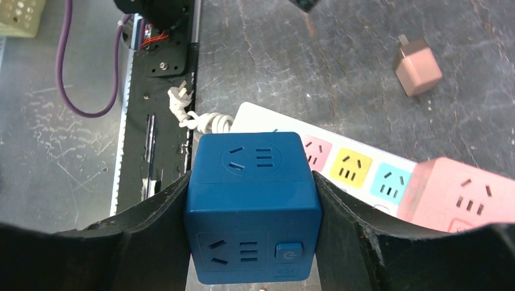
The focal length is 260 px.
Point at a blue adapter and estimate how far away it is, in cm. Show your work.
Location: (252, 212)
Opposite edges: (185, 210), (320, 205)
Span in pixels = sqrt((320 - 185)**2 + (210 - 205)**2) = 135 px
Actual span ~ 5.6 cm
Distance = focal length * actual span / span in pixels = 260 * 5.6 / 135 = 10.8 cm
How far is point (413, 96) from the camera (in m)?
0.287
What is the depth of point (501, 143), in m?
0.256
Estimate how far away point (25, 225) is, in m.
0.447
